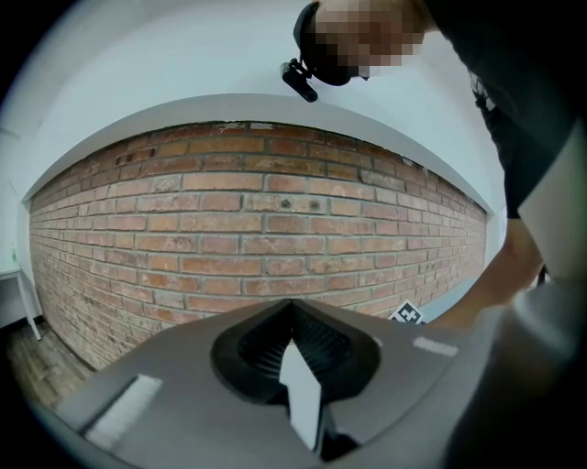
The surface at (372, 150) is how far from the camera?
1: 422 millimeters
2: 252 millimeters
1
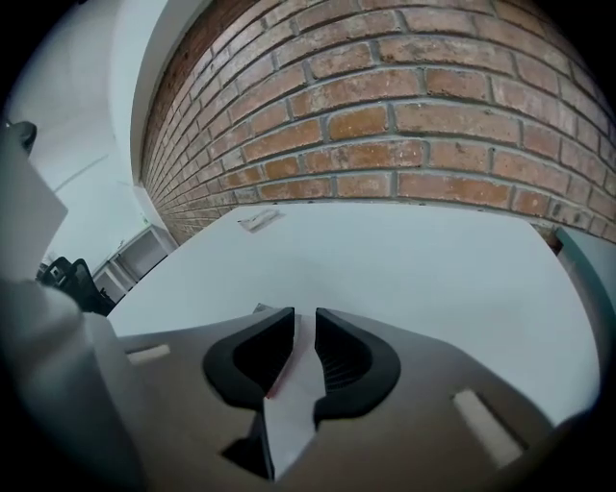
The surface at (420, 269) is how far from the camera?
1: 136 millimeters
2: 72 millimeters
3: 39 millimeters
1
